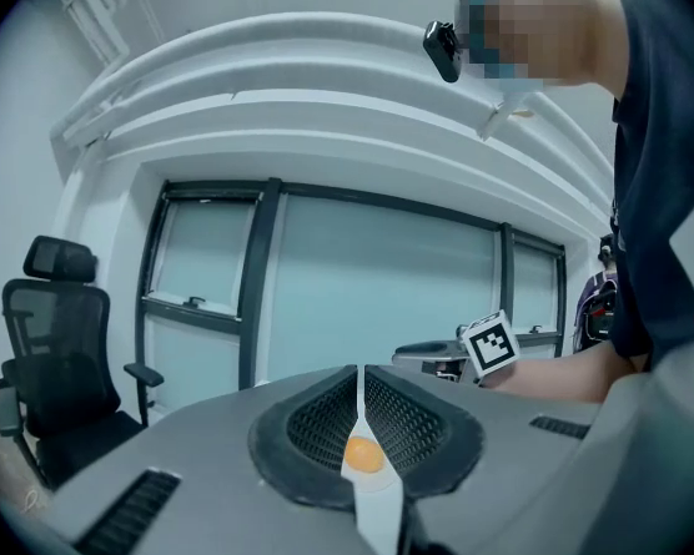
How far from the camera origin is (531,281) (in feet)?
4.042

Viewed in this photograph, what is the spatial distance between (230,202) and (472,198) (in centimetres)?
159.7

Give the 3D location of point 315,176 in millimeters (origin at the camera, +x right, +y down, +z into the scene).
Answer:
(-197, -606, 1044)

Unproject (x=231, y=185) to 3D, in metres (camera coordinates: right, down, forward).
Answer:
(-0.797, -0.624, 1.111)

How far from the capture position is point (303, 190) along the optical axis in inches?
45.08

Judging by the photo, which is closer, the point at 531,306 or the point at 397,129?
the point at 397,129

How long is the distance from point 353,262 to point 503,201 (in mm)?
1045

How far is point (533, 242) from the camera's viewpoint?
1.188 m

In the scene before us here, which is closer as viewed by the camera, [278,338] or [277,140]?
[277,140]

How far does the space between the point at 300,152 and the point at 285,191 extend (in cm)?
35.9

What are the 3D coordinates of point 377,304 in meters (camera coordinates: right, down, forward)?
(0.190, 0.172, 1.155)

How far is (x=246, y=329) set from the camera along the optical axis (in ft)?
3.296

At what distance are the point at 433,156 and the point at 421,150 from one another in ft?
0.266

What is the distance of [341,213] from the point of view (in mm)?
1191

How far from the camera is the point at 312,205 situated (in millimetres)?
1187

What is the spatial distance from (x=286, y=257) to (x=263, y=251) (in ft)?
0.483

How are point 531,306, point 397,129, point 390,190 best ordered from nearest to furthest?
point 397,129, point 390,190, point 531,306

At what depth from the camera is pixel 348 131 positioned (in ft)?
2.860

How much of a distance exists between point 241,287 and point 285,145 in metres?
0.827

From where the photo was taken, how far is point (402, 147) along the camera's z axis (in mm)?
891

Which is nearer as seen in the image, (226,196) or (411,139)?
(411,139)

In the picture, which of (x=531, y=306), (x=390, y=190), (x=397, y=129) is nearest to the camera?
(x=397, y=129)

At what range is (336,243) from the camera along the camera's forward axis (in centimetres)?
117.4
